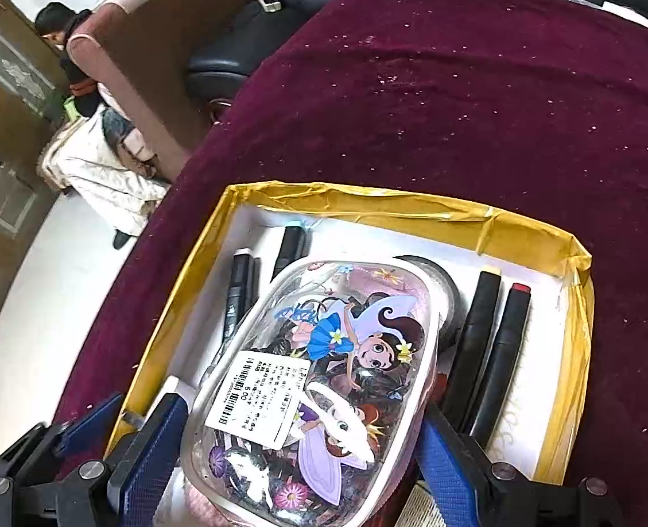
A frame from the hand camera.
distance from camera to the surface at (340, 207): 20.3cm
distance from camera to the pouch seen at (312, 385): 10.4cm
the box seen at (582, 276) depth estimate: 13.1cm
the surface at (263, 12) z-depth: 112.2cm
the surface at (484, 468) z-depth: 7.1cm
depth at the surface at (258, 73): 36.9cm
